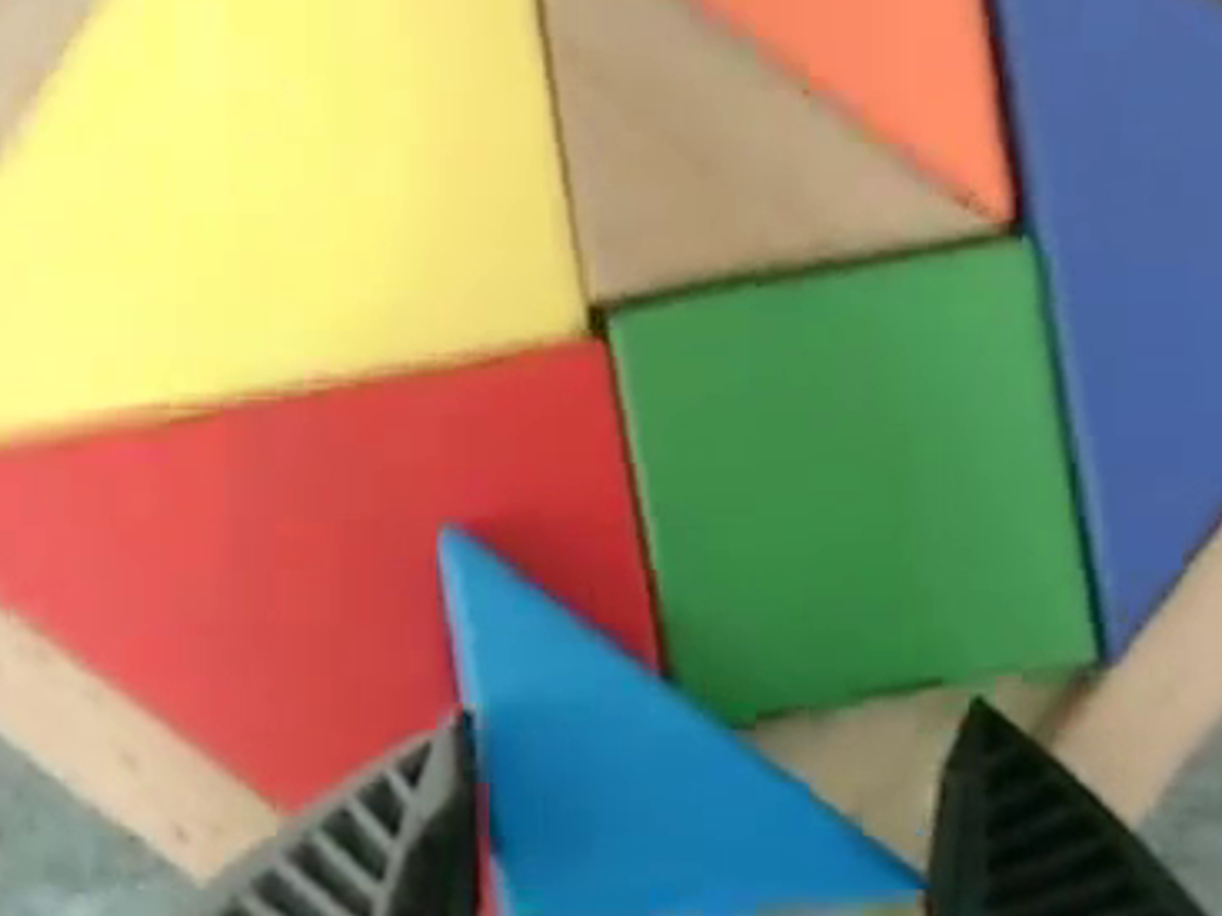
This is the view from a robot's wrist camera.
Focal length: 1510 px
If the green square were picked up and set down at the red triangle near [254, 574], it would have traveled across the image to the left.
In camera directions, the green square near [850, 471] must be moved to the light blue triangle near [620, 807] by 0.018 meters to the left, 0.027 meters down and 0.003 meters back.
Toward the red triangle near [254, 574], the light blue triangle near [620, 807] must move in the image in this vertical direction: up.
